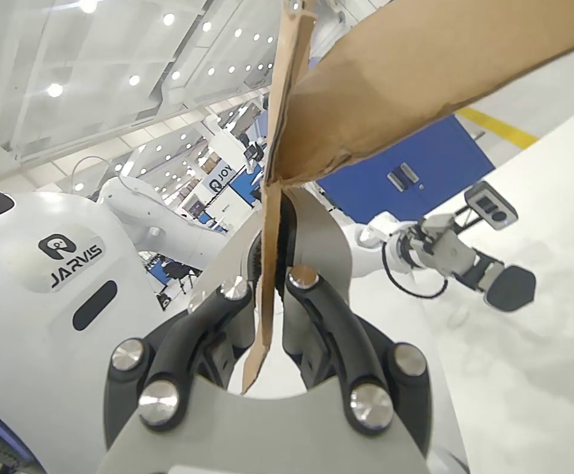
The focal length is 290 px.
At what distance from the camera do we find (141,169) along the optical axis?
18.206 feet

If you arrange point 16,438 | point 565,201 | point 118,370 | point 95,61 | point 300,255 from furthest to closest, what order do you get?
point 95,61, point 565,201, point 16,438, point 300,255, point 118,370

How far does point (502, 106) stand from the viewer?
7.184 ft

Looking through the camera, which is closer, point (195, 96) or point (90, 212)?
point (90, 212)

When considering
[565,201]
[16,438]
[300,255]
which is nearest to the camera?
[300,255]

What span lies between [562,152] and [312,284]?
70.6cm

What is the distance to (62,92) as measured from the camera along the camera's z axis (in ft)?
12.033

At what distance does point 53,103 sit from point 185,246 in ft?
16.123

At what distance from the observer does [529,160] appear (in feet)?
1.941

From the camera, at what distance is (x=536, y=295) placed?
417 millimetres

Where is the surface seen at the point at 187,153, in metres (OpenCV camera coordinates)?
(-1.976, -1.777, 5.784)

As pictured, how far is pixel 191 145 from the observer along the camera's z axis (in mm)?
5881

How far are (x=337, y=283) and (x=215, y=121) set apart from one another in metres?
6.380

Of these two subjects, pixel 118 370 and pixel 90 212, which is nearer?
pixel 118 370

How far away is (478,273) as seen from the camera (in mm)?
376

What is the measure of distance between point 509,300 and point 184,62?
21.295 ft

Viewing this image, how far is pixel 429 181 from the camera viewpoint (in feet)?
4.153

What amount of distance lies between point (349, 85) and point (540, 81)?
2885 millimetres

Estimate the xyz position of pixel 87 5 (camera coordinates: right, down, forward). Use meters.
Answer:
(-2.484, -2.904, 3.012)

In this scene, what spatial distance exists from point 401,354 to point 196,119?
21.792 ft

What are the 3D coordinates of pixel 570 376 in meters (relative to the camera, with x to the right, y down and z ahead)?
(0.313, 0.154, 0.329)

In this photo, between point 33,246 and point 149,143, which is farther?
point 149,143

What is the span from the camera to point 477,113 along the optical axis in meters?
2.416
